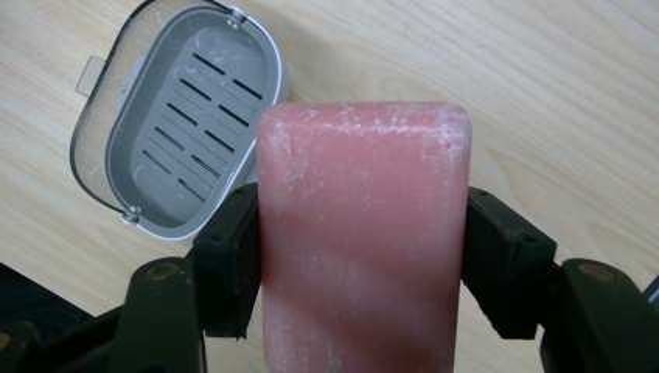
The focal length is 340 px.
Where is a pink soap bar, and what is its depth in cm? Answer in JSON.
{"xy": [364, 162], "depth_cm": 7.7}
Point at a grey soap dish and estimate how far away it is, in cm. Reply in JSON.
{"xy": [190, 80], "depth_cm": 19.5}
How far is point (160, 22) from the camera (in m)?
0.178
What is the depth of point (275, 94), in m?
0.163
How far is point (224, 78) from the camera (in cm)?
18.8
